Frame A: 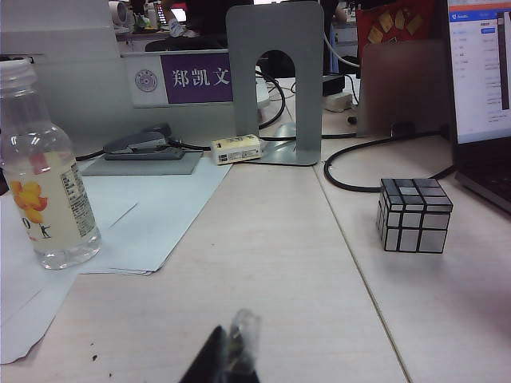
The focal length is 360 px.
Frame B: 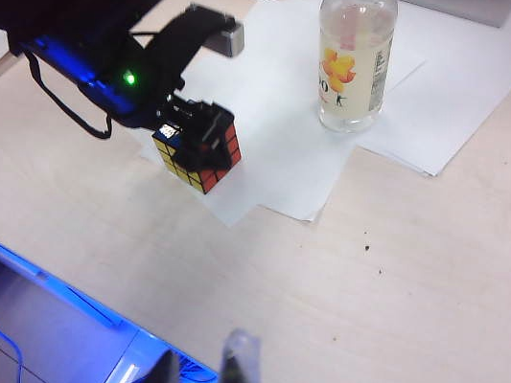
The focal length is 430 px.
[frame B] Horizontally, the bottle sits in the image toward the right.
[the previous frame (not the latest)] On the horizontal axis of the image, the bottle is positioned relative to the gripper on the left.
